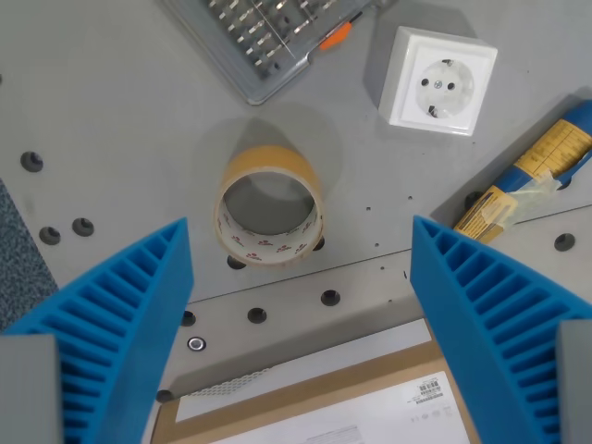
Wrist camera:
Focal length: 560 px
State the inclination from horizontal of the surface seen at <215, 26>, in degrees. 1
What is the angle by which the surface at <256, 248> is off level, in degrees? 88
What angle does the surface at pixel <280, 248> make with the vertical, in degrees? 2
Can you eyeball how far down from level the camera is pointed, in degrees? 64
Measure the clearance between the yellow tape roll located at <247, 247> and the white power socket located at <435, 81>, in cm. 6.7
